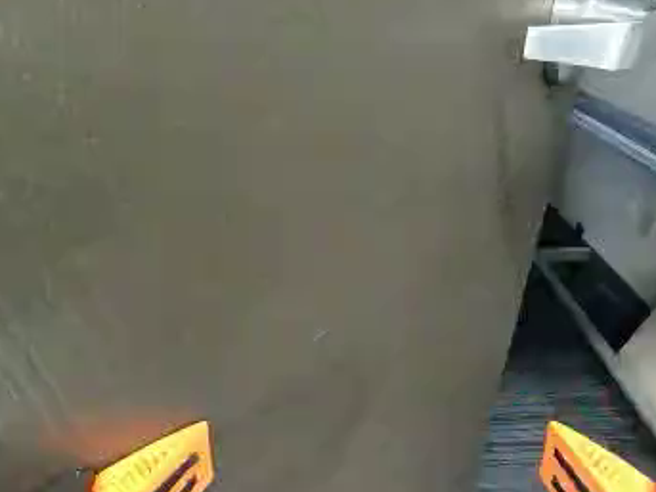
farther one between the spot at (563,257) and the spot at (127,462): the spot at (563,257)
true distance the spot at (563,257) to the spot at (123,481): 2.04 meters
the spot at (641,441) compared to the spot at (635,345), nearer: the spot at (641,441)
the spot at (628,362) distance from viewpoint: 1.31 meters
